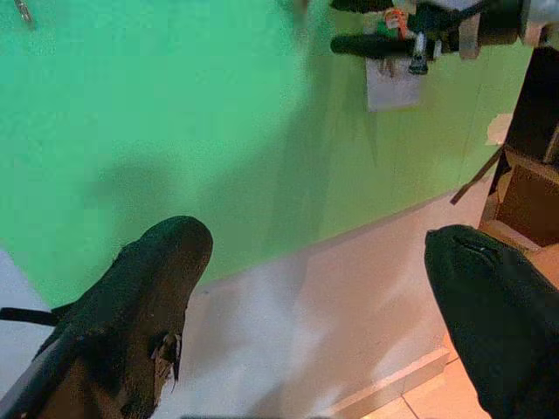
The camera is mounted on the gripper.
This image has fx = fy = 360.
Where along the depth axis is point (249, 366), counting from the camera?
56 centimeters.
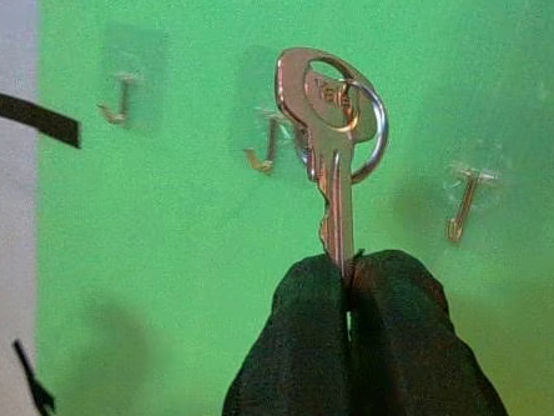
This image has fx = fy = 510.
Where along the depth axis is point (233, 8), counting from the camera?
23 centimeters.
